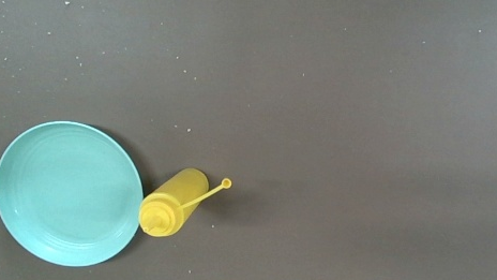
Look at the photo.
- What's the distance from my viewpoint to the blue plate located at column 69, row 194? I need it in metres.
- 0.566 metres.
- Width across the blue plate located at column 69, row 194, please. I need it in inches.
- Close to 7.8 inches.
